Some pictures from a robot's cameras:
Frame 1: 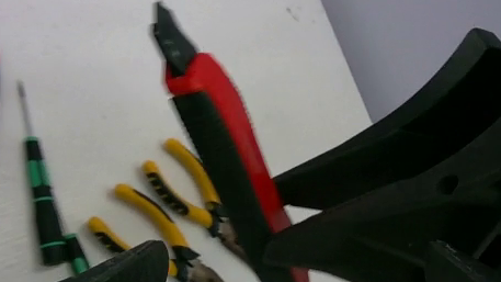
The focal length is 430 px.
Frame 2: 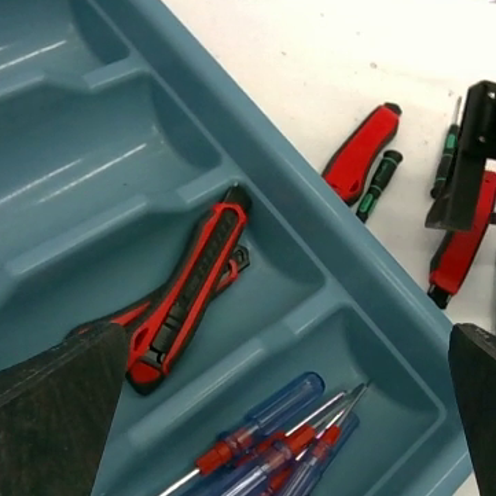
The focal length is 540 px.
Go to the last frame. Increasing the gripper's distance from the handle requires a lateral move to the left.
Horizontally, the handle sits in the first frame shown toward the left.
